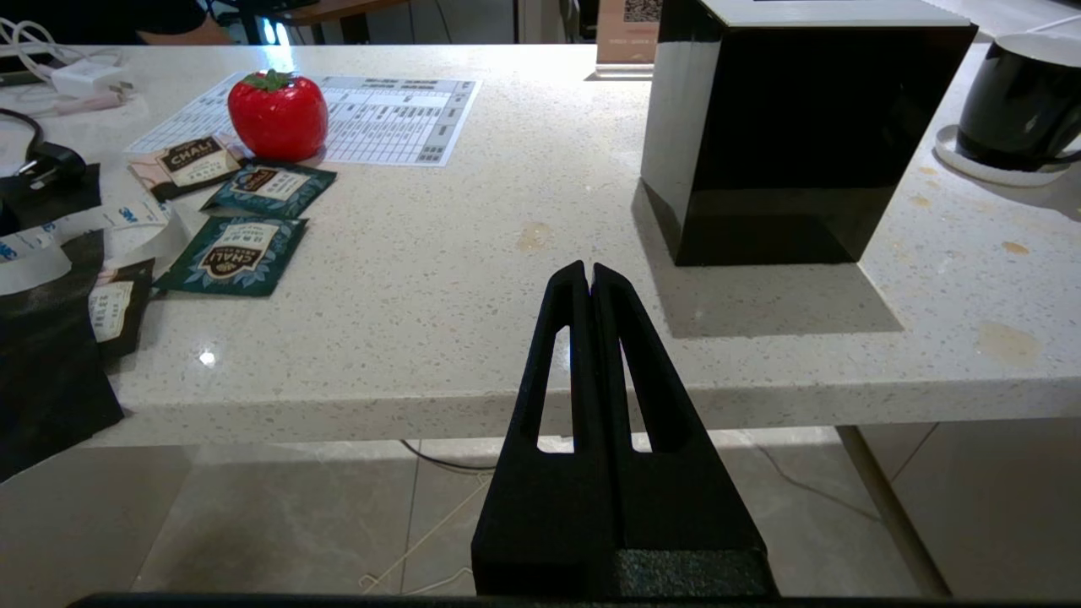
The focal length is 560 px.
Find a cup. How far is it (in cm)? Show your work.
Location: (1023, 106)
Endpoints: (1019, 34), (1019, 170)
Apparent size = 170 − 34 = 136 px
True size ≈ 11.2 cm
Depth = focal length × true size ÷ apparent size = 560 × 11.2 ÷ 136 = 46.1 cm
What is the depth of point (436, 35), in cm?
189.7
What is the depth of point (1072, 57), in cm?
42.9
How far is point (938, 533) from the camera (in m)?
1.005
